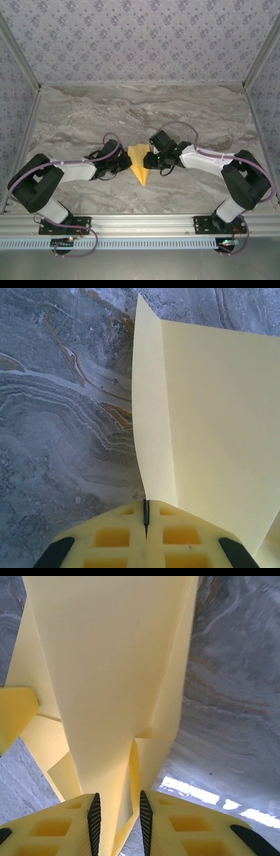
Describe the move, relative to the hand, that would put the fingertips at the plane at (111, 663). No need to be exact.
left 0 cm, then up 5 cm, then forward 5 cm
